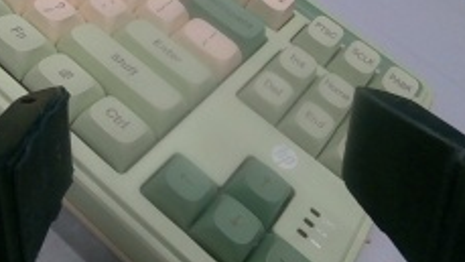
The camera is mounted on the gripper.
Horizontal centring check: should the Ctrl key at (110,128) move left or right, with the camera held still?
Right
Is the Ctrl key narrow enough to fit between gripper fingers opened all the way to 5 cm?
Yes
